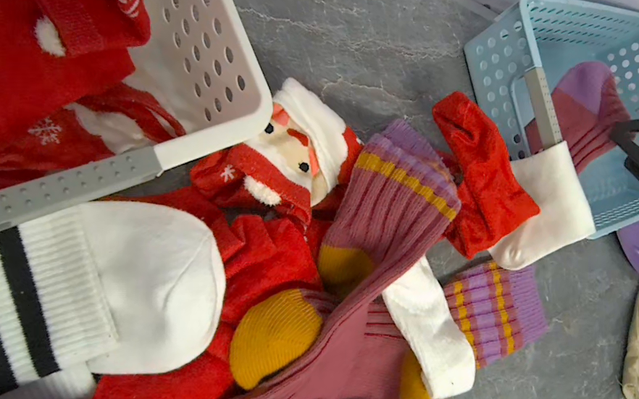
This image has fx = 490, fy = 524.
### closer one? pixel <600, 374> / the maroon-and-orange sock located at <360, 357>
The maroon-and-orange sock located at <360, 357>.

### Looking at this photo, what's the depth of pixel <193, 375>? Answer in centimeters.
26.4 centimeters.

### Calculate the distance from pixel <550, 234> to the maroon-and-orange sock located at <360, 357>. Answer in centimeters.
18.7 centimeters.

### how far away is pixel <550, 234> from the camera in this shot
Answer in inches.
15.2 inches.

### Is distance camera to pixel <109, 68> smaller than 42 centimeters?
Yes.

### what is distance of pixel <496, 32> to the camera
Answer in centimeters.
43.0 centimeters.

